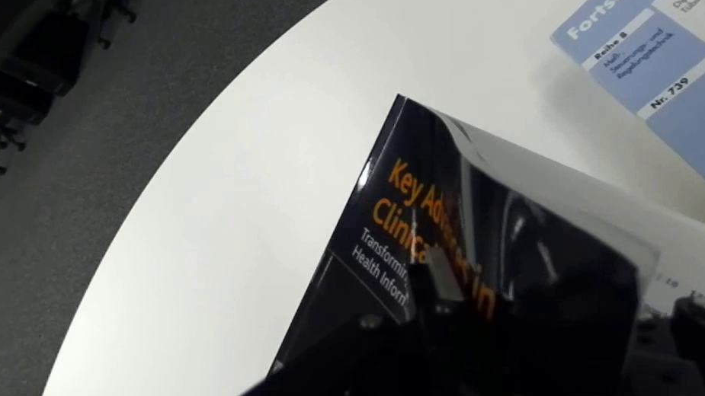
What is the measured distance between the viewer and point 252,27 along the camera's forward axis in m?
2.425

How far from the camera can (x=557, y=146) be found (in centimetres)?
32.5

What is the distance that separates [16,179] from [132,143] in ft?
7.196

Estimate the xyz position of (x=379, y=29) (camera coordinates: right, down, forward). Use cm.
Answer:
(2.5, -15.2, 47.8)

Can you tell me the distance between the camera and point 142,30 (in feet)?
11.390

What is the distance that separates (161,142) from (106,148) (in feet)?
2.474

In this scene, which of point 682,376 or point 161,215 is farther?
point 161,215

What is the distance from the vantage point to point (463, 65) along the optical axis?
396 mm

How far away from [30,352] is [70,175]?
1184 millimetres

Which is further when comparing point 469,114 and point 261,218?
point 261,218

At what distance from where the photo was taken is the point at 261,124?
56.2 cm

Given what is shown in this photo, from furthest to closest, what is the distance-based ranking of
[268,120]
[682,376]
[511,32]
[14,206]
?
[14,206]
[268,120]
[511,32]
[682,376]

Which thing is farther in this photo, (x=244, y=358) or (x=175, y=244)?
(x=175, y=244)

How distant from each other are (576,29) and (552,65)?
40 millimetres

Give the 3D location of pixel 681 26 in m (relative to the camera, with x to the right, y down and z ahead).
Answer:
(0.168, -0.087, 0.267)

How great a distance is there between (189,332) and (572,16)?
0.441 metres

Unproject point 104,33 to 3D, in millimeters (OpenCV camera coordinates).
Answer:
(-1877, -1245, 4040)

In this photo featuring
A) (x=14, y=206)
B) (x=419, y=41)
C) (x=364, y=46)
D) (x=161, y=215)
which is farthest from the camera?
(x=14, y=206)

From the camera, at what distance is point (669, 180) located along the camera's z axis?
0.904 ft

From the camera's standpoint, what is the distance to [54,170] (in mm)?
3883

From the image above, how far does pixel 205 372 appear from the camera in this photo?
48.9cm

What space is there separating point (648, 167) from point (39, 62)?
449.4 cm

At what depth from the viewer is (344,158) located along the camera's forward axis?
1.492 ft
